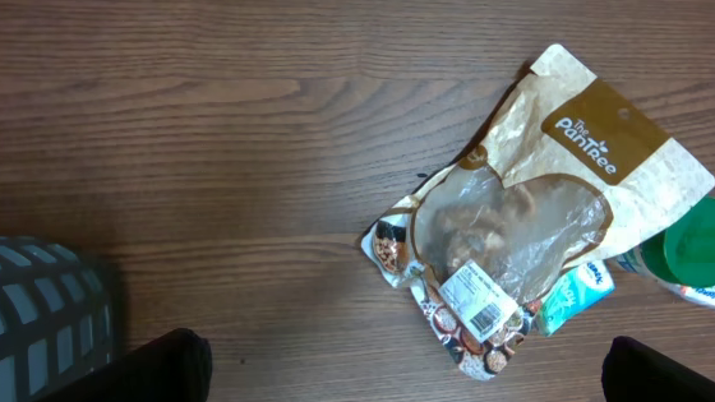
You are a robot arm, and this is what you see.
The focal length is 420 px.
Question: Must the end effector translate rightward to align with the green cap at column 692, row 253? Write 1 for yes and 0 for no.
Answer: 1

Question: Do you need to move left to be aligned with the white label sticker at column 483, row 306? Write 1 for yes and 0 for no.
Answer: 0

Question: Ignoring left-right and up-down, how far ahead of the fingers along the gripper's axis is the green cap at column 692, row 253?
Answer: approximately 17.4 cm

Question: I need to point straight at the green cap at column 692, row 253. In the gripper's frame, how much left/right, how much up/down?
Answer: right 20.2 cm and down 8.3 cm

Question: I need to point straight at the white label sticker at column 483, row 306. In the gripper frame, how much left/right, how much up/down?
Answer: right 5.6 cm and down 11.8 cm

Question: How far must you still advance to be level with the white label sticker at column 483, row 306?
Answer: approximately 16.1 cm

